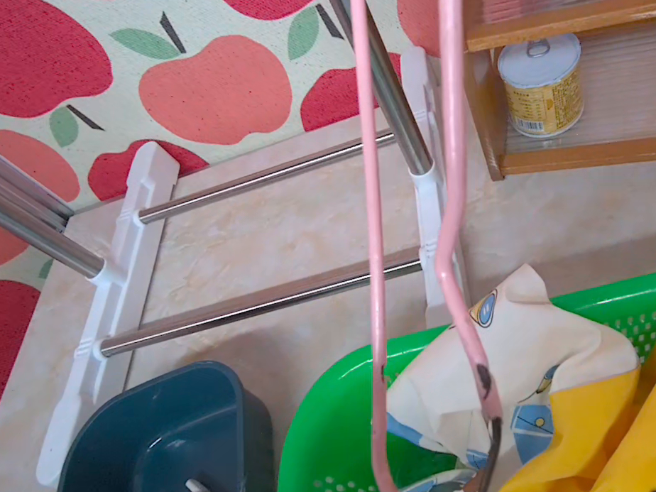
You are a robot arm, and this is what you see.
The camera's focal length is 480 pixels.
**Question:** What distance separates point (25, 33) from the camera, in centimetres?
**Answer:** Somewhere near 59.1 centimetres.

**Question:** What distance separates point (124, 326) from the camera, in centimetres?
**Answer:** Somewhere near 56.5 centimetres.

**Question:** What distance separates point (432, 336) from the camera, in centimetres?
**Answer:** Somewhere near 29.7 centimetres.

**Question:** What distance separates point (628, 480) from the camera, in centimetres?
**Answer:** Somewhere near 21.2 centimetres.

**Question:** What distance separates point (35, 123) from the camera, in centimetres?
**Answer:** Somewhere near 68.9 centimetres.

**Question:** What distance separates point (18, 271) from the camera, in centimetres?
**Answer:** Somewhere near 75.8 centimetres.

